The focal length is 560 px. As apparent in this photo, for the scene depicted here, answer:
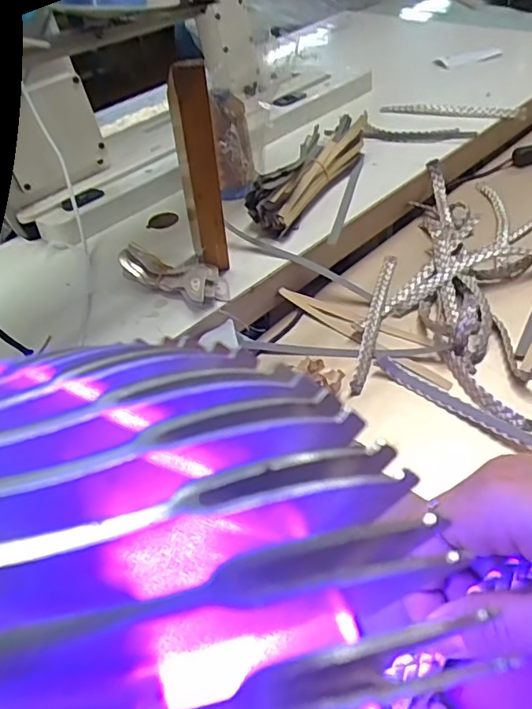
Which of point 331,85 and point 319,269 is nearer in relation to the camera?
point 319,269

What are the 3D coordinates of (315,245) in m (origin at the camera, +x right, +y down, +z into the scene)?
(0.049, -0.109, 0.564)

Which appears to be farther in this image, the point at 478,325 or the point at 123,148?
the point at 123,148

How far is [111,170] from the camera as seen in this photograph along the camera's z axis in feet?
2.320

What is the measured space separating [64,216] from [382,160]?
0.417 meters

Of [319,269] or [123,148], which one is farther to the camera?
[123,148]

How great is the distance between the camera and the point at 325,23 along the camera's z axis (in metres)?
1.163

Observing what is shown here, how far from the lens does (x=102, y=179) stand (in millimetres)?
702

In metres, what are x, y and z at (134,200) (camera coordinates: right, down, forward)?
(-0.148, -0.175, 0.639)

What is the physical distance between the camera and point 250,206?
582 mm

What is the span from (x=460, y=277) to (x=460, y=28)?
0.767 meters

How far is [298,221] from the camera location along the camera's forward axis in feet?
1.940

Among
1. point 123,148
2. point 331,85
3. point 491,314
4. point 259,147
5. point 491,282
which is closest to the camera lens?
point 491,314

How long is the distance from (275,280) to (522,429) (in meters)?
0.260

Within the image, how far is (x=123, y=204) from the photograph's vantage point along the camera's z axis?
2.105 feet

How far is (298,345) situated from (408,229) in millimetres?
218

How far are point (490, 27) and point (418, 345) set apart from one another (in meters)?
0.820

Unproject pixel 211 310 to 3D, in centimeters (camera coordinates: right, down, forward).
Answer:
(-4.9, -3.9, 50.8)

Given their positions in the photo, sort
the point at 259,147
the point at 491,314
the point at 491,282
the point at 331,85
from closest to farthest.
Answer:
the point at 491,314
the point at 491,282
the point at 259,147
the point at 331,85

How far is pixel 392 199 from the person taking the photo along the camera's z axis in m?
0.632

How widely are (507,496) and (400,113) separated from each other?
70.1 cm

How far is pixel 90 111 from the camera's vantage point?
64.4cm

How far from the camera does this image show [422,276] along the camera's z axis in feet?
1.787
